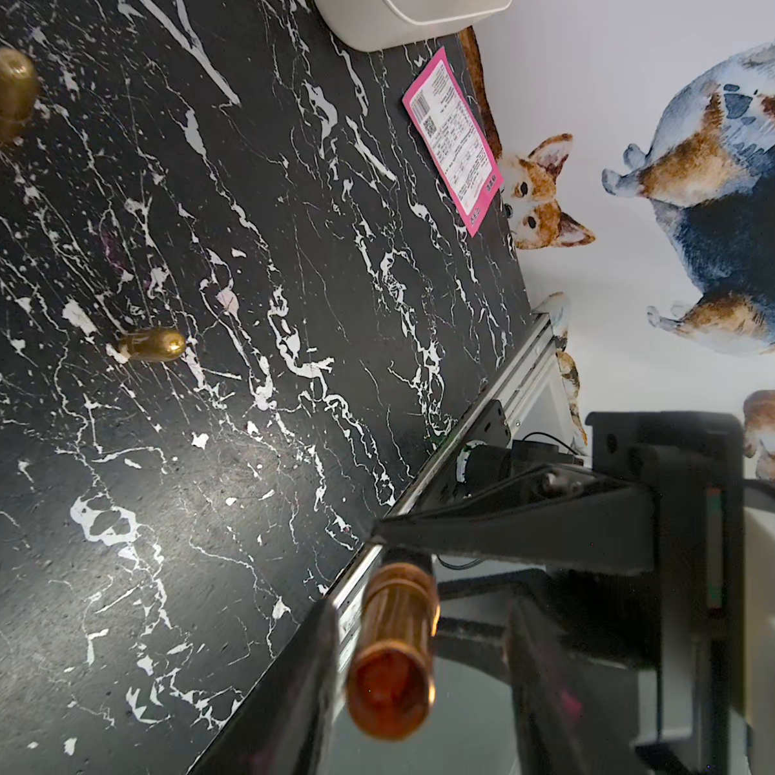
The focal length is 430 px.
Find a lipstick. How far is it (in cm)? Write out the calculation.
Pixel: (394, 644)
Edges: (355, 648), (432, 652)
Size in pixels = sqrt((432 - 355)^2 + (652 - 648)^2) = 77 px
Real size ≈ 1.7 cm
Depth = focal length * real size / size in pixels = 430 * 1.7 / 77 = 9.5 cm
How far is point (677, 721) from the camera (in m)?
0.111
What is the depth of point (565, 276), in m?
0.673
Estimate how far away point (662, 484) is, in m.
0.116
